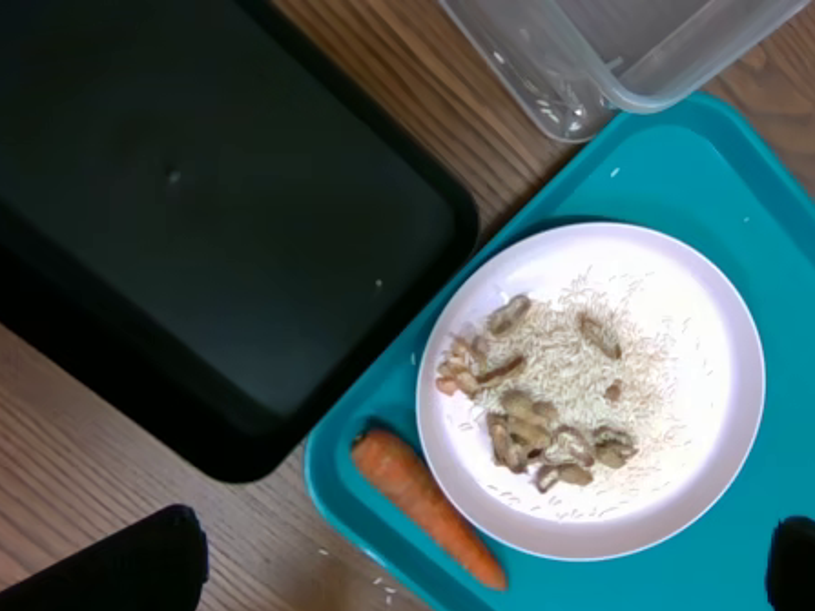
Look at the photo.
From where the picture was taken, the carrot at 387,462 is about 0.31 meters away.
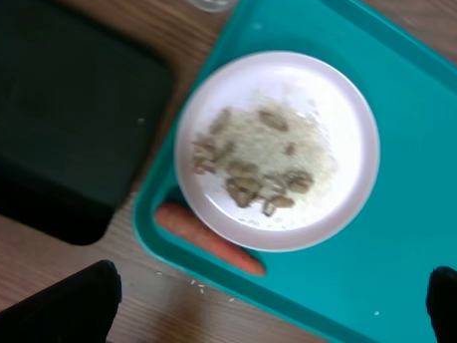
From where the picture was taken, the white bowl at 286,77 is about 0.29 meters away.
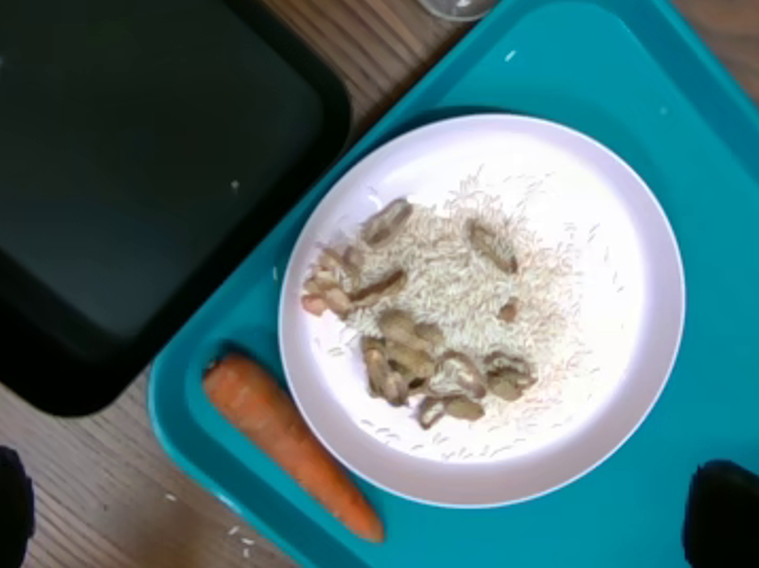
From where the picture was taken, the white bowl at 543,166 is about 0.31 meters away.
